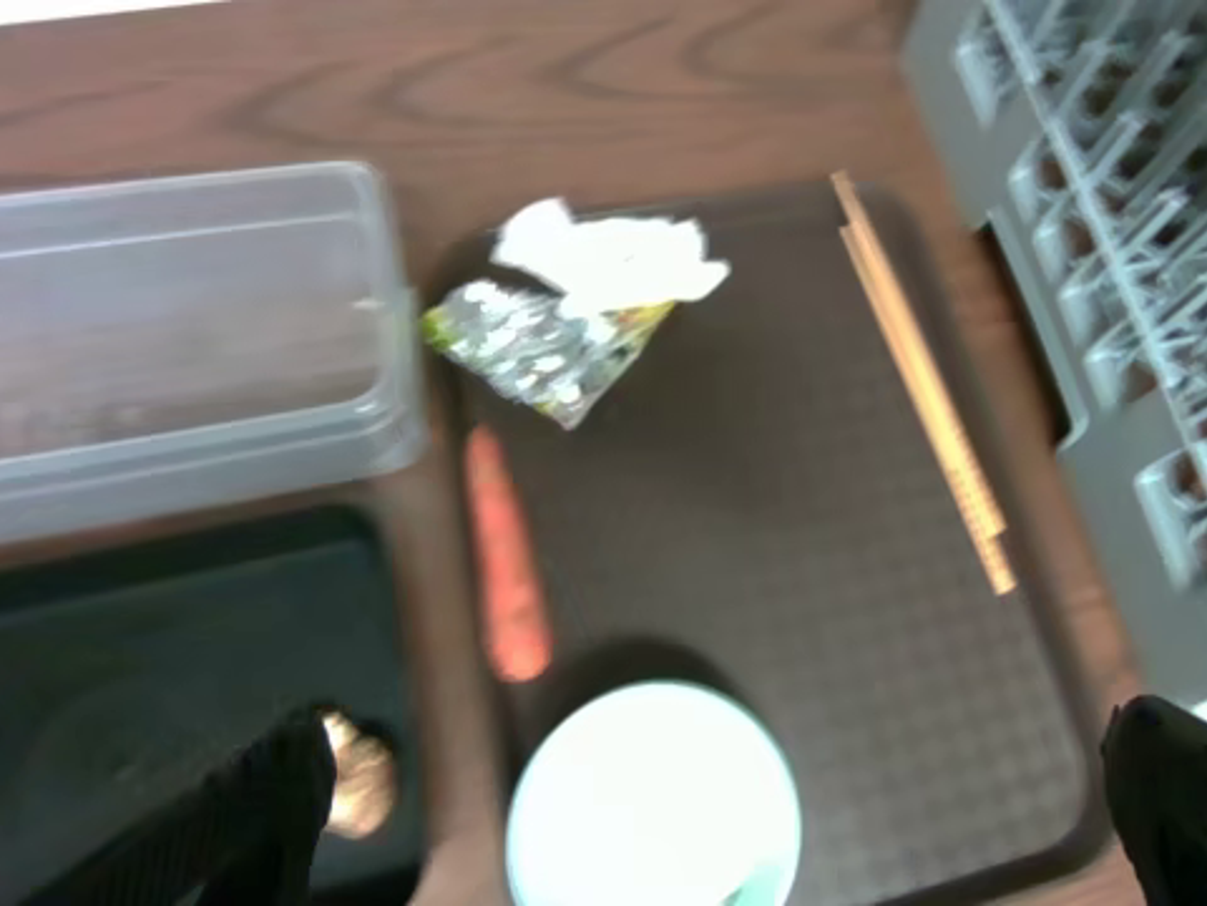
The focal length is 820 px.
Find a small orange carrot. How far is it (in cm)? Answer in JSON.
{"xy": [516, 627], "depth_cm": 38.3}
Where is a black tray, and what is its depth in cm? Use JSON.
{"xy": [114, 663], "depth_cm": 38.5}
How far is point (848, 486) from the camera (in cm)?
45.4
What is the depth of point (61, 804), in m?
0.363
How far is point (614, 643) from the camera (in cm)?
41.3
